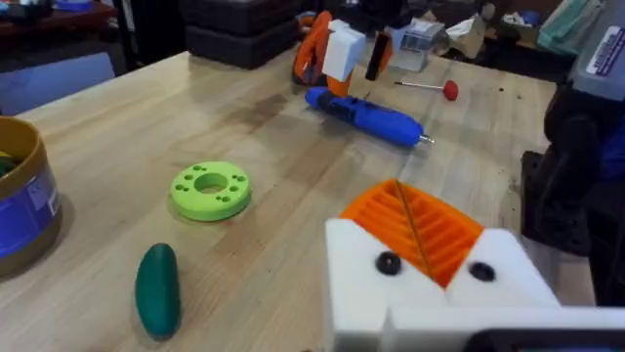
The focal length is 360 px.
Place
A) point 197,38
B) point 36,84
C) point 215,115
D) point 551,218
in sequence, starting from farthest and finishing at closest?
point 36,84
point 197,38
point 215,115
point 551,218

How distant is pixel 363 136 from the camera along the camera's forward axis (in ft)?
1.842

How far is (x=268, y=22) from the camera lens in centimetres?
74.6

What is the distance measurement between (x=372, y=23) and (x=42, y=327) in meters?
0.471

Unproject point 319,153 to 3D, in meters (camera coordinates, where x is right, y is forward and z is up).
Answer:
(0.015, 0.513, 0.038)

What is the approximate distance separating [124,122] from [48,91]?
3.539ft

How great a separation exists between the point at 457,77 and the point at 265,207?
601 millimetres

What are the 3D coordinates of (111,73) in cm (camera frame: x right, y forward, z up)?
(-80.4, 144.3, 42.9)

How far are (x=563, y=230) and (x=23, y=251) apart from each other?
1.807 feet

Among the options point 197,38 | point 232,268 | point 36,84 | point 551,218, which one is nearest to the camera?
point 232,268

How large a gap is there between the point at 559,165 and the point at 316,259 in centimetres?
29.4

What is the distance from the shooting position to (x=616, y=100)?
0.352 m

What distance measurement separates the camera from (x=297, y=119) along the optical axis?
58.7 centimetres

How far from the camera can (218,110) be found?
591 millimetres

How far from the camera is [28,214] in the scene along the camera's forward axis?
0.991 ft

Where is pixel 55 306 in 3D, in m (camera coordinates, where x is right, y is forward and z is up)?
(-0.214, 0.299, -0.106)

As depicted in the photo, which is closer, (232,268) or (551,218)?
(232,268)

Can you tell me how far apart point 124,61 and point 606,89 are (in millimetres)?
2594

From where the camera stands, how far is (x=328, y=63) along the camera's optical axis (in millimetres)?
486

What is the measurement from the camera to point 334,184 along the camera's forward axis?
0.458 metres

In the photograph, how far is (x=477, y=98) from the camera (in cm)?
71.6

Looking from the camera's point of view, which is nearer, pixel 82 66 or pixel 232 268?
pixel 232 268

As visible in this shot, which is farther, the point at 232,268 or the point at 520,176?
the point at 520,176
